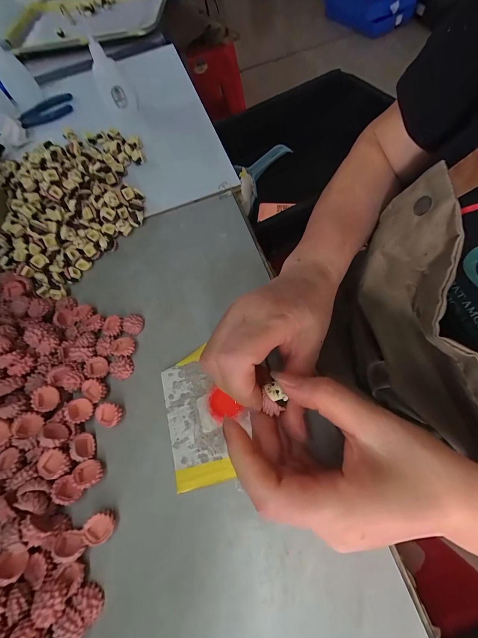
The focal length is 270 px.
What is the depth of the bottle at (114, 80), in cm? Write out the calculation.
Endpoints: (90, 35), (129, 113)
True span ~ 12.0 cm
Span in pixels = sqrt((129 - 90)**2 + (113 - 35)**2) = 87 px
Distance from the camera = focal length * true span / span in pixels = 270 * 12.0 / 87 = 37.2 cm
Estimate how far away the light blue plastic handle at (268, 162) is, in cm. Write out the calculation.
Endpoints: (250, 176), (286, 146)
True span ~ 11.6 cm
Span in pixels = sqrt((286 - 250)**2 + (176 - 146)**2) = 47 px
Distance from the camera = focal length * true span / span in pixels = 270 * 11.6 / 47 = 66.6 cm
